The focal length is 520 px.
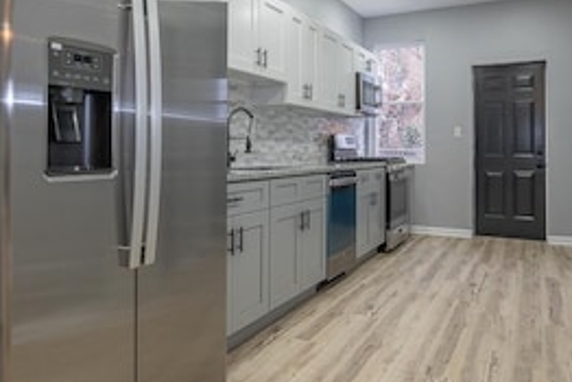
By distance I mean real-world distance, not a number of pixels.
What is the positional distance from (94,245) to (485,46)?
19.0 ft

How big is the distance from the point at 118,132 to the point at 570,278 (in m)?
4.20

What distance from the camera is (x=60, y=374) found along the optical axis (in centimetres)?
150

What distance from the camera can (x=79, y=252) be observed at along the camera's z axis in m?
1.53

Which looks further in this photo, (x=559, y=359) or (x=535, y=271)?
(x=535, y=271)

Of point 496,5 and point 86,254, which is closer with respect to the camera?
point 86,254

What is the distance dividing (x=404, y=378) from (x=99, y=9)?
2133 millimetres

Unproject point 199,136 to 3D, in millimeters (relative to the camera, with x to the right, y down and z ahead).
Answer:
(-340, -222, 1988)

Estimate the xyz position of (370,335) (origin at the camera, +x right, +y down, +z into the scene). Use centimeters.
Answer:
(49, 83, 317)

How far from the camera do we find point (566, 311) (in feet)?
11.9

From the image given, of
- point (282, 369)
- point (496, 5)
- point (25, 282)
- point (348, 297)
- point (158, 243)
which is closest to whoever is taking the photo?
point (25, 282)

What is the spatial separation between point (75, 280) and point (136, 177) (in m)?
0.36

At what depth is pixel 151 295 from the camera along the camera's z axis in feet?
5.90

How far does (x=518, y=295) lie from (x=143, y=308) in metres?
3.16

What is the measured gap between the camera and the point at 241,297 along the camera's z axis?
2.89 m

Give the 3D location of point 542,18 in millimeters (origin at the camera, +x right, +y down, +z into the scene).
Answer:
(2952, -2023, 5903)

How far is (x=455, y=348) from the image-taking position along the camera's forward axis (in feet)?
9.78

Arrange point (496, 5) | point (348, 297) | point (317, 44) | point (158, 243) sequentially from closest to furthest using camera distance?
point (158, 243) → point (348, 297) → point (317, 44) → point (496, 5)

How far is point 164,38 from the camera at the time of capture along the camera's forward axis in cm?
178

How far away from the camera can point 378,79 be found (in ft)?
21.0

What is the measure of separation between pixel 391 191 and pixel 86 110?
4.30 m

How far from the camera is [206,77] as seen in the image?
6.63 feet

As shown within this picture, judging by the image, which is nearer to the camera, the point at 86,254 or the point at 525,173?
the point at 86,254
